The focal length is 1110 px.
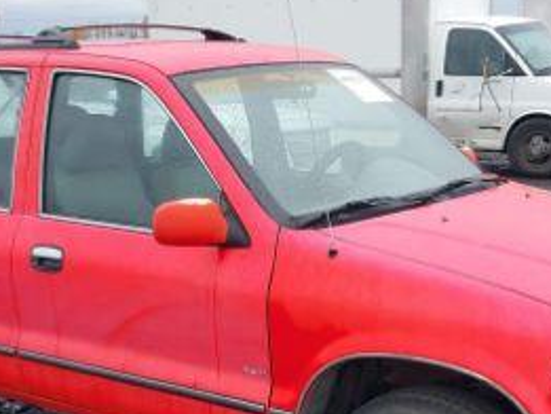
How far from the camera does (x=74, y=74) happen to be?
431 centimetres

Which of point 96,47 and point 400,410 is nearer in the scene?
point 400,410

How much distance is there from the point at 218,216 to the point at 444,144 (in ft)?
4.83

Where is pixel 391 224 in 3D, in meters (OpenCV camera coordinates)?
(0.39, 0.06, 3.73)

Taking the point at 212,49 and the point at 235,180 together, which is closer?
the point at 235,180

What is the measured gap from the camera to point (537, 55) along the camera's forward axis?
14.5m

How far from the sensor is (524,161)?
46.9ft

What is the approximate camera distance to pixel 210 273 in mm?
3720

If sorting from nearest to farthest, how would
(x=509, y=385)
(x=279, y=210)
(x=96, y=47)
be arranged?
1. (x=509, y=385)
2. (x=279, y=210)
3. (x=96, y=47)

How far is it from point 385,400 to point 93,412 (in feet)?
4.28

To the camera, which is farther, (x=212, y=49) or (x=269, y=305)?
(x=212, y=49)

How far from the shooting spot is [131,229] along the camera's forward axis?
3972 mm

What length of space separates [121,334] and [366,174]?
3.54ft

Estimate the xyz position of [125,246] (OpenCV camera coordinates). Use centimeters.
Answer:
(-54, 14, 396)

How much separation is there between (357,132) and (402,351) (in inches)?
49.8

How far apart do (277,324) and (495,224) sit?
2.78 feet

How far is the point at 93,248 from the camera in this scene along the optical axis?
13.2ft

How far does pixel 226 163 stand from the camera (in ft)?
12.5

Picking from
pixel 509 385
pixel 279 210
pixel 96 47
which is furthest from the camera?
pixel 96 47

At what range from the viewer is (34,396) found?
4.39 metres

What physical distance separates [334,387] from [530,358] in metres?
0.74

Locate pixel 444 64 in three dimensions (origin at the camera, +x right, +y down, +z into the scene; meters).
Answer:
(2.18, -1.83, 14.64)

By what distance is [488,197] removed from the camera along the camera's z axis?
425 centimetres
